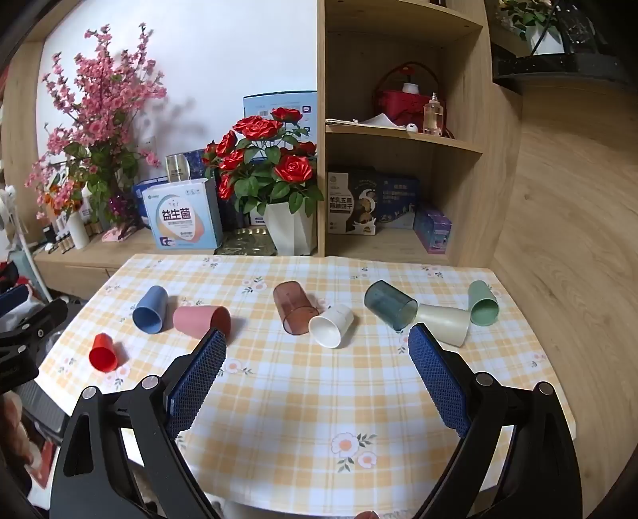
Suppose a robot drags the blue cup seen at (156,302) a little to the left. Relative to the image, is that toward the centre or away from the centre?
Away from the centre
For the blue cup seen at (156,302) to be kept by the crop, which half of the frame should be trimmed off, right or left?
Right
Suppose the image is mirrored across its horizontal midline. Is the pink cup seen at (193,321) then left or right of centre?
Left
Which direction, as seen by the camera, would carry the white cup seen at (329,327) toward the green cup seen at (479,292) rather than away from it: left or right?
Right
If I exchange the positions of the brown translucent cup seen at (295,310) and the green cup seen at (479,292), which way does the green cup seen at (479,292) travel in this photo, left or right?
Left
